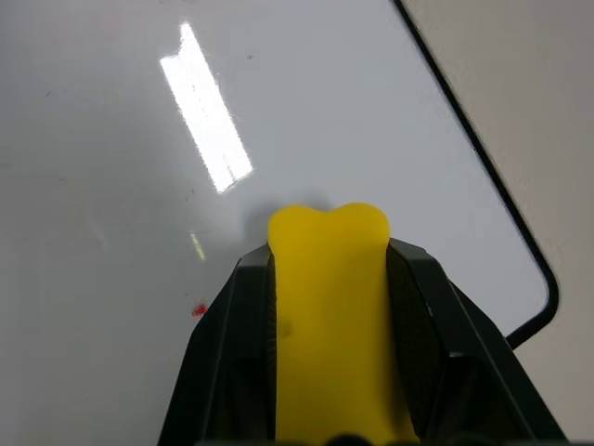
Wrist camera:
Q: What is the distance between the camera and point column 355, row 241? Tell me briefly.
A: 9.1 cm, roughly.
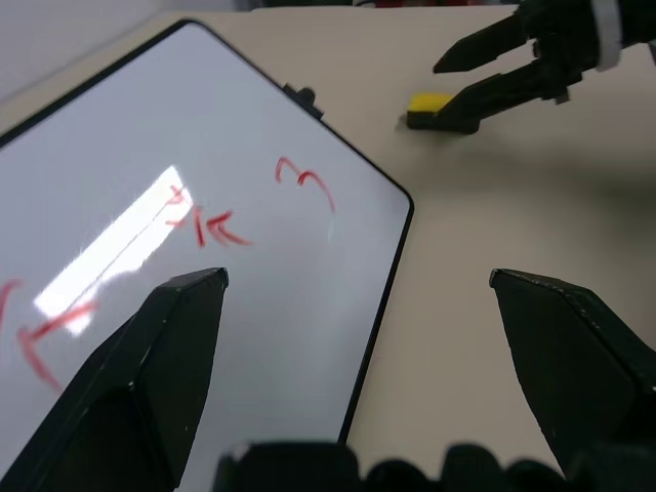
Q: What is the distance between the camera and point column 385, row 334? Tell me briefly.
A: 25.0 cm, roughly.
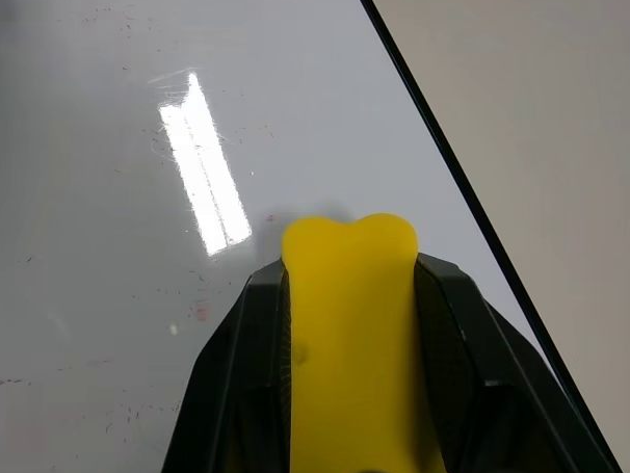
Q: What is the distance between the camera and point column 203, row 296? Tell me briefly.
A: 11.3 cm, roughly.
